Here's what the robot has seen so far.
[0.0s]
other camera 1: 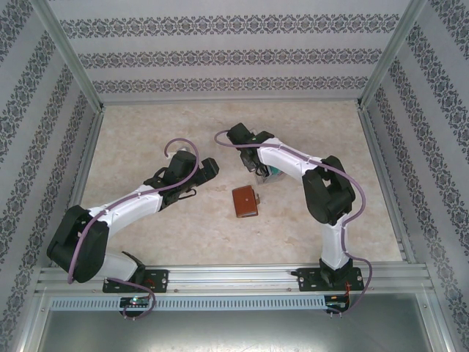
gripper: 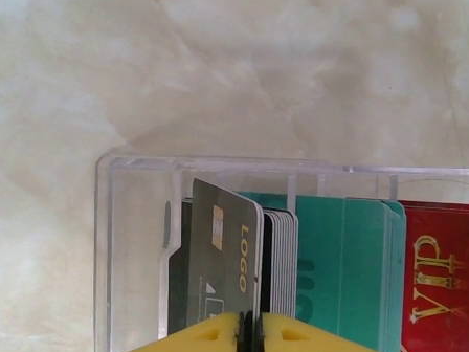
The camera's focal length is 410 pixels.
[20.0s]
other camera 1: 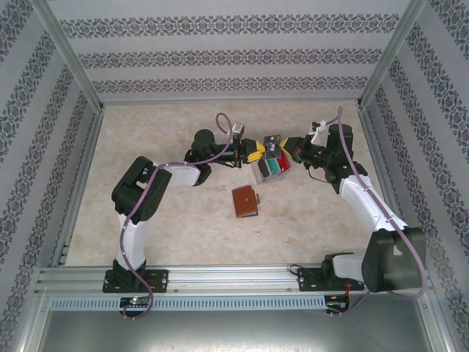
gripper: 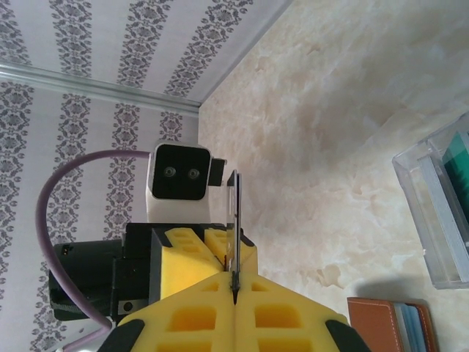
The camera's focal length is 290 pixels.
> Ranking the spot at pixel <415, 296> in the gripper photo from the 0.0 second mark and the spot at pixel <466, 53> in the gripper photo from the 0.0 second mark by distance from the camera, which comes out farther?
spot at pixel <466, 53> in the gripper photo from the 0.0 second mark
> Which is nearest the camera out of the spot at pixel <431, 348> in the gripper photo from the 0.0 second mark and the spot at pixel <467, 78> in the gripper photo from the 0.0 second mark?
spot at pixel <431, 348> in the gripper photo from the 0.0 second mark
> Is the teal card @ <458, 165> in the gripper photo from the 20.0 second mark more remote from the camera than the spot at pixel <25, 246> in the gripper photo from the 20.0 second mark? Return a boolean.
false
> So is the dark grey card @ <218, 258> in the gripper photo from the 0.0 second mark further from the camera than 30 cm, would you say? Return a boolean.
false
